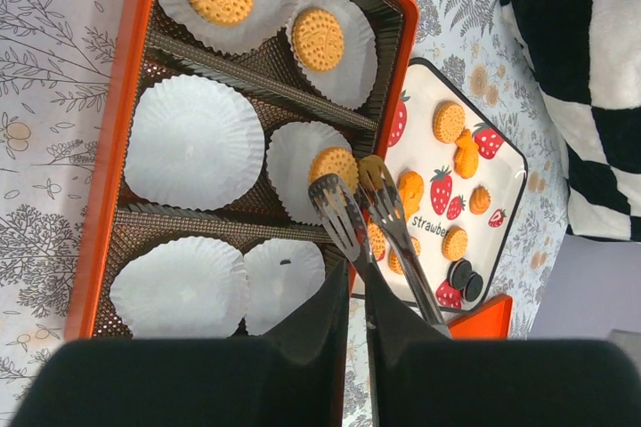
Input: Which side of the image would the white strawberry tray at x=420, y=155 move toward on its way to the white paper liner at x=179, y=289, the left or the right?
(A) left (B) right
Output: (A) left
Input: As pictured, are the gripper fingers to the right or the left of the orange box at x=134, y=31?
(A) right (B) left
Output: (A) right
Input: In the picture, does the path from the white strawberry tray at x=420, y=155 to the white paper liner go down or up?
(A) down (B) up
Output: (A) down
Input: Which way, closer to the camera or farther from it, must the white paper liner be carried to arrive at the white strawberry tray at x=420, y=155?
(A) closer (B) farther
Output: (B) farther
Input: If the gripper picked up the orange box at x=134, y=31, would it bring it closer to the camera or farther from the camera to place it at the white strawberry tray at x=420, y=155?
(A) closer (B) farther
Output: (B) farther
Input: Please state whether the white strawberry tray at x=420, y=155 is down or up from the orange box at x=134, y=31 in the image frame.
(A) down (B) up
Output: (A) down
